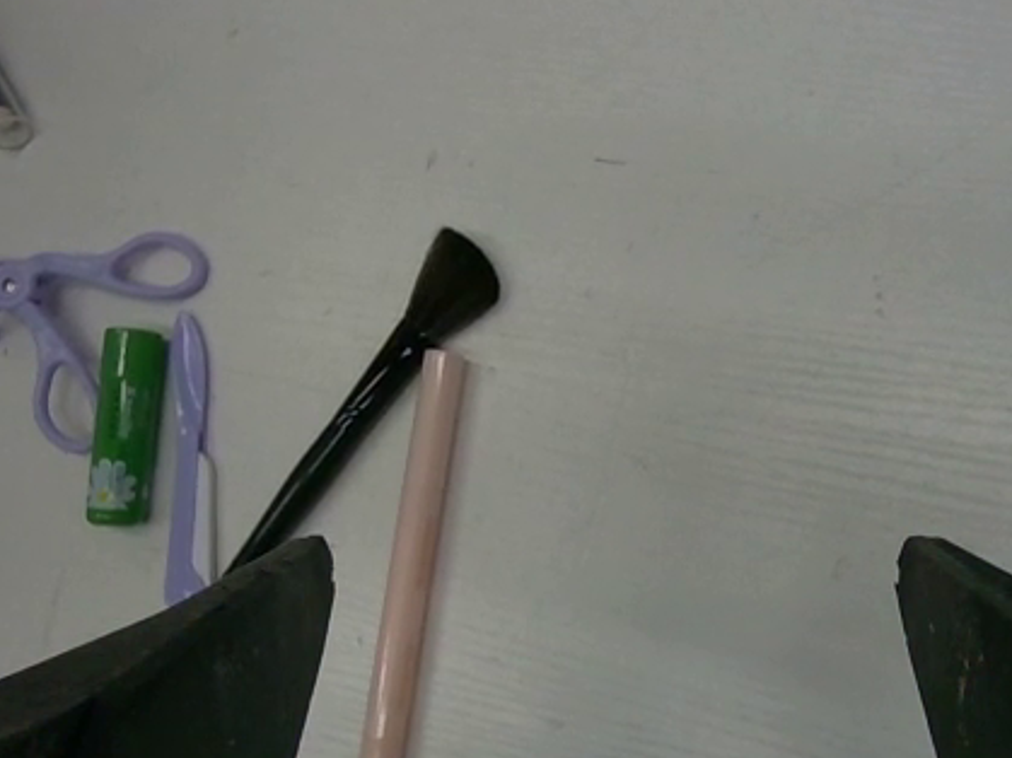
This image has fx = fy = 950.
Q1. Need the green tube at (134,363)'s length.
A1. around 66 mm

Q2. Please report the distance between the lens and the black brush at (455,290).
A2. around 301 mm

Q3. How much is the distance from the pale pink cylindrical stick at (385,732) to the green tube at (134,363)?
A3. around 152 mm

